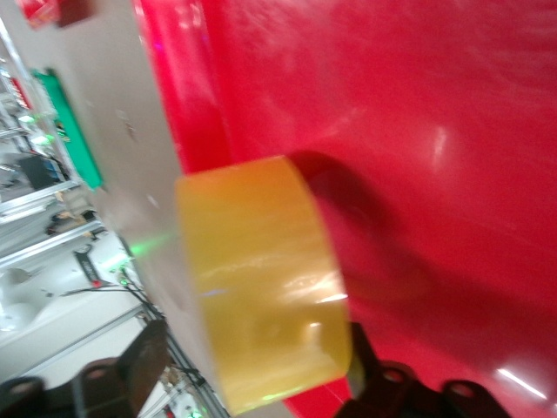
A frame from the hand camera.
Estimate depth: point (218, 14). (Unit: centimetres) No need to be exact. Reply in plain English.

The z-distance from the camera to point (218, 14) is 18 centimeters.

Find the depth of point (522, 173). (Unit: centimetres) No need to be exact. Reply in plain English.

From the lens, point (522, 173) is about 10 centimeters away.

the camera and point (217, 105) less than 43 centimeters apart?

Yes

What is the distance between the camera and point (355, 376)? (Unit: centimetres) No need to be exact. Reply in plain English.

The camera sees point (355, 376) at a depth of 13 centimeters.

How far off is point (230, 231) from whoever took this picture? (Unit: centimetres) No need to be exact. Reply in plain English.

The z-distance from the camera to point (230, 231) is 11 centimeters.

